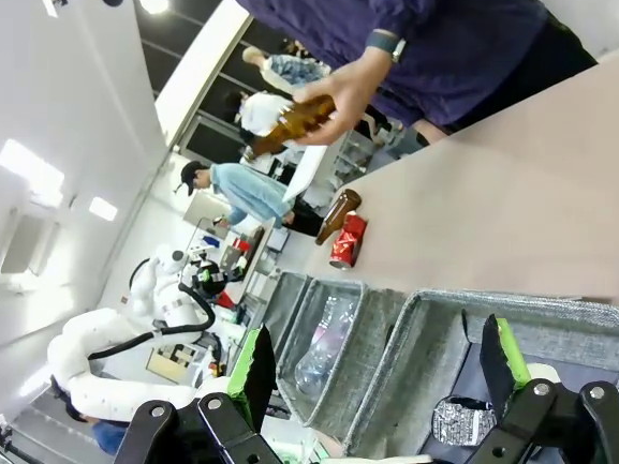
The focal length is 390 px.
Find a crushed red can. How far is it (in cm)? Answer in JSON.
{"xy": [349, 241], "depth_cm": 83.0}
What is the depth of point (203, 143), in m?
6.083
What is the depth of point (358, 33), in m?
0.581
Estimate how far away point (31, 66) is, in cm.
184.6
